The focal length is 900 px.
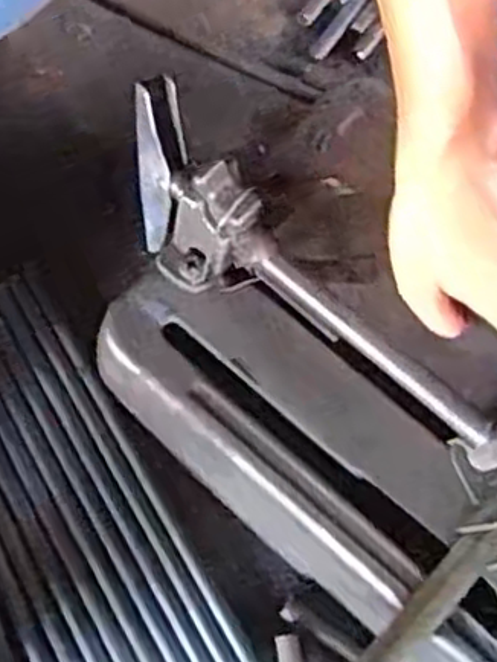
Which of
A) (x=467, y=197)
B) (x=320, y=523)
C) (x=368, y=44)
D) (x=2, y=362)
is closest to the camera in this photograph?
(x=467, y=197)

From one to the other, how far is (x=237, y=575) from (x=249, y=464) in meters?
0.078

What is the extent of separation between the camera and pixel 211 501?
0.551 m

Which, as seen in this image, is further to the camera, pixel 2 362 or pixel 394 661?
pixel 2 362

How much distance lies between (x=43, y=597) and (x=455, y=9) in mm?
378

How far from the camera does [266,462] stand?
49.9 cm

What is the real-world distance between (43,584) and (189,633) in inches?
3.47

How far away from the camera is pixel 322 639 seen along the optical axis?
524mm

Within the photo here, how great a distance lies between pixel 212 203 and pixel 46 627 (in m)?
0.257

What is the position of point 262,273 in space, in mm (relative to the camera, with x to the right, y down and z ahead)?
(7, -33, 506)

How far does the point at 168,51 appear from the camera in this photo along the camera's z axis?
64.9 centimetres

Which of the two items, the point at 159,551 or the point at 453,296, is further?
the point at 159,551

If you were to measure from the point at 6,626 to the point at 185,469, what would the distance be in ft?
0.445

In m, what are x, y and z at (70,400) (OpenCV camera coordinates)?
(-0.111, 0.043, 0.555)

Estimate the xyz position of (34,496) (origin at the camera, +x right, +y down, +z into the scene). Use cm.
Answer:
(-12.8, 9.8, 53.2)

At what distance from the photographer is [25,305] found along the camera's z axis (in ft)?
1.865

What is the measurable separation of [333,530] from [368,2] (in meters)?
0.411

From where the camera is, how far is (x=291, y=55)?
2.206 ft

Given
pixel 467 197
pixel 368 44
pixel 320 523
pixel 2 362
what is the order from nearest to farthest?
pixel 467 197 → pixel 320 523 → pixel 2 362 → pixel 368 44

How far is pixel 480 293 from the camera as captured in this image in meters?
0.465

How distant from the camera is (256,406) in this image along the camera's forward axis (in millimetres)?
510

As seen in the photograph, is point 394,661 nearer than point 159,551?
Yes

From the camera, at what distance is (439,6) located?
1.280 ft
